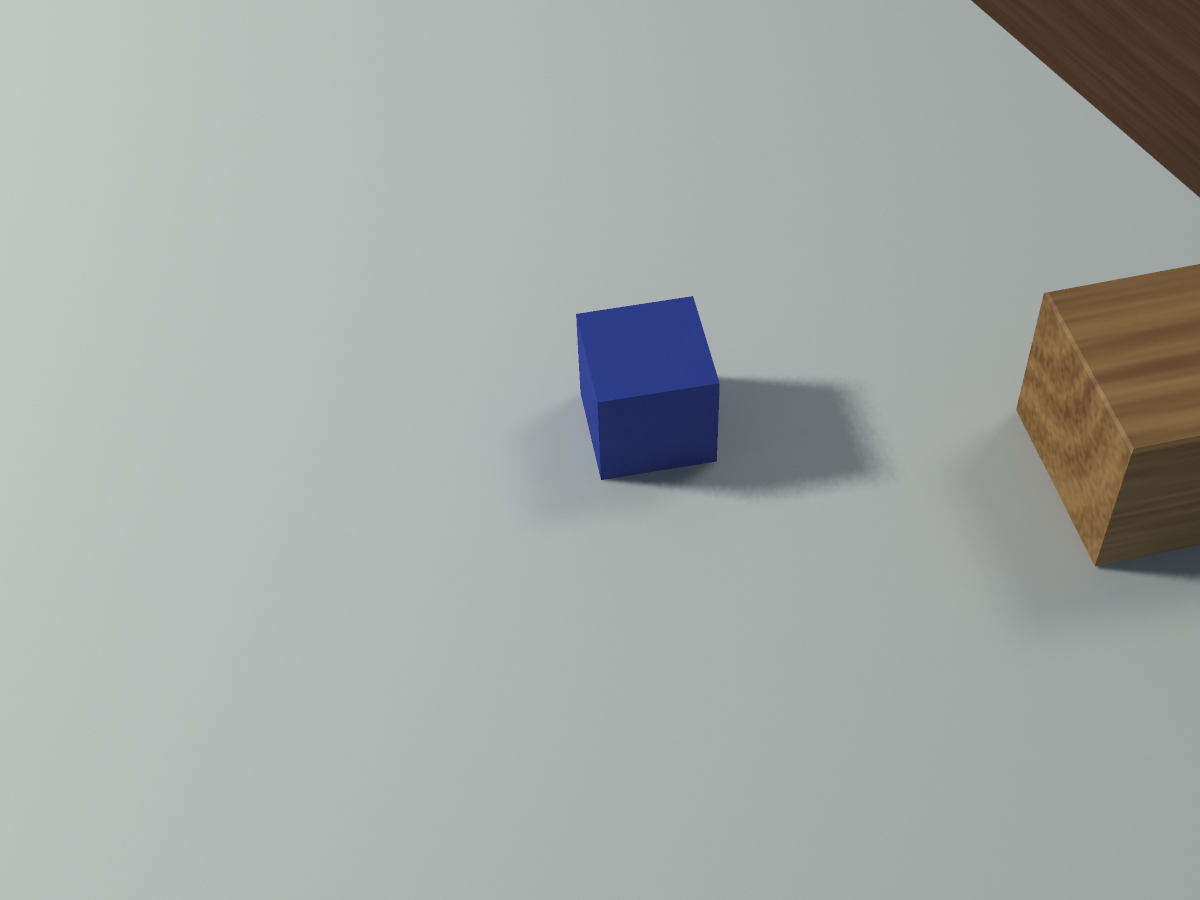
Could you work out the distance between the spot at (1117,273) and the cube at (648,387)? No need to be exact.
It comes to 10cm.

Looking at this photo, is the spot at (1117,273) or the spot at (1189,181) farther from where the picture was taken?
The spot at (1189,181) is deeper.

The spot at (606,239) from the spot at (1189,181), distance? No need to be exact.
Approximately 114cm.

